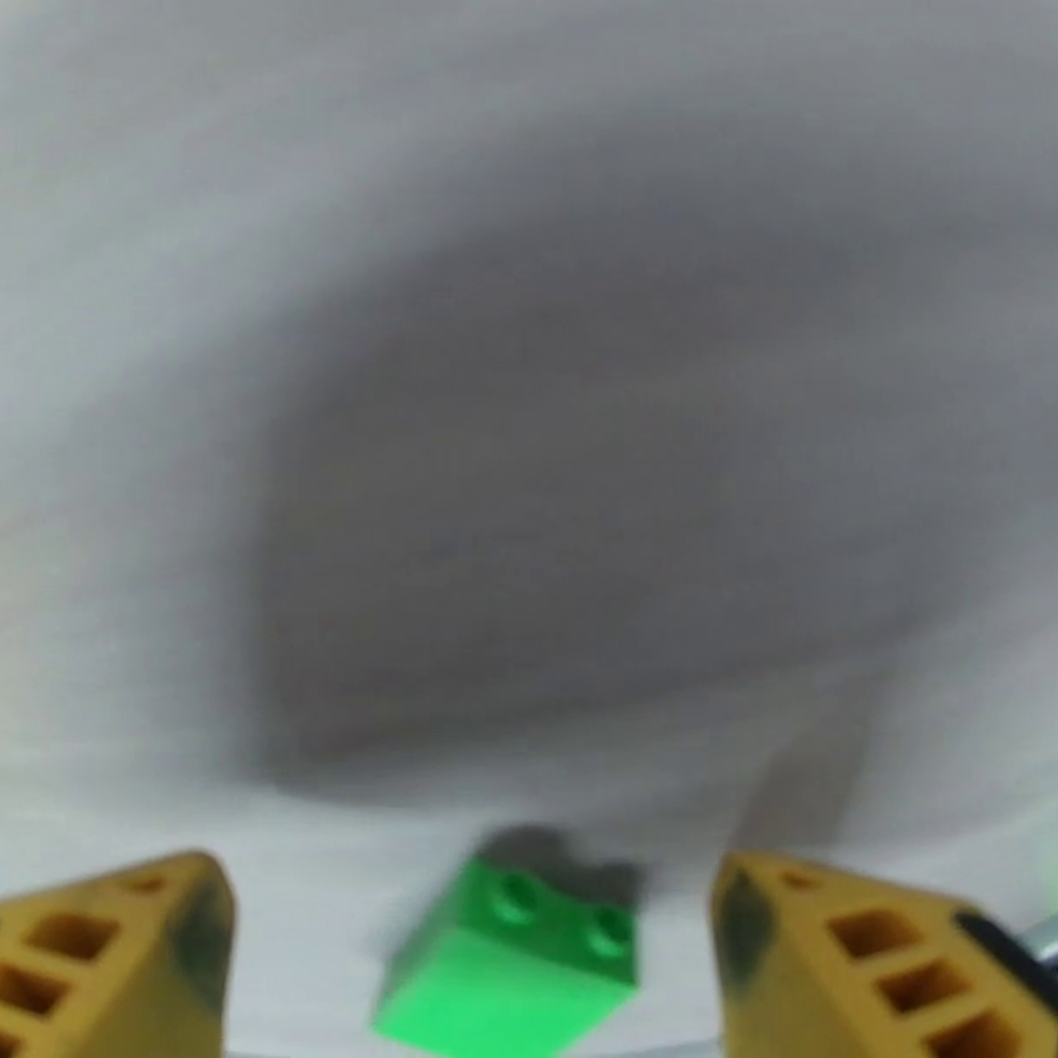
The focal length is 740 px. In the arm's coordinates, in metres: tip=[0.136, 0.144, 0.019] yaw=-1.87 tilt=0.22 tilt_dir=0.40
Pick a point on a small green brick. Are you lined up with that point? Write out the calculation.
Small green brick: pixel (517, 968)
Going straight down, the gripper lands at: (499, 882)
Offset right in the picture ≈ 0.004 m
Offset up in the picture ≈ -0.011 m
Picture right, in the arm's axes = (cos(yaw), sin(yaw)) = (cos(-1.87), sin(-1.87)) = (-0.295, -0.956)
Picture up, in the arm's axes = (-sin(yaw), cos(yaw)) = (0.956, -0.295)
Move = offset right × picture right + offset up × picture up = 0.004 × (-0.295, -0.956) + (-0.011) × (0.956, -0.295) = (-0.012, -0.001) m
New position = tip + move = (0.136, 0.144) + (-0.012, -0.001) = (0.124, 0.143) m
Distance to move = √((-0.012)² + (-0.001)²) = 0.012 m
Lined up (within 0.02 m)? 0.012 < 0.02, so yes
